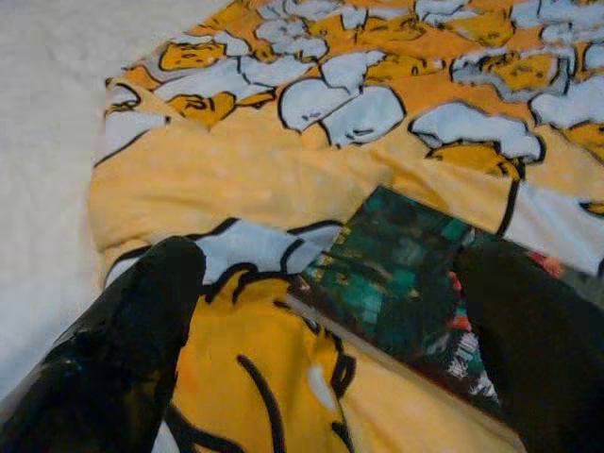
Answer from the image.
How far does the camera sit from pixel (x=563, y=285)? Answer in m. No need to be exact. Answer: About 0.08 m.
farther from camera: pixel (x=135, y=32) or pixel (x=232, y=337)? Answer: Pixel (x=135, y=32).
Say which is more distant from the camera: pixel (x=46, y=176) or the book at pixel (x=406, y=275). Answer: Pixel (x=46, y=176).
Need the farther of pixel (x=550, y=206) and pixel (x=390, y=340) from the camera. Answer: Pixel (x=550, y=206).
